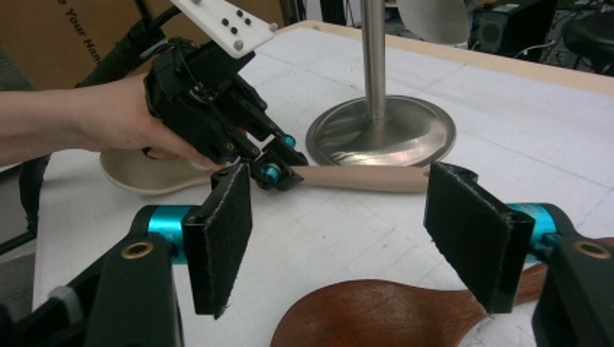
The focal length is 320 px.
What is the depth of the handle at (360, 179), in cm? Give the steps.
Actual size ≈ 2.0 cm
Edge pixels: (360, 166), (360, 190)
Size in the image = 190 − 166 = 24 px
Depth = focal length × actual size / size in the image = 320 × 2.0 / 24 = 26.7 cm
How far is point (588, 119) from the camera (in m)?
0.280
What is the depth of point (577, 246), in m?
0.063
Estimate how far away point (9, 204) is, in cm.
150.7
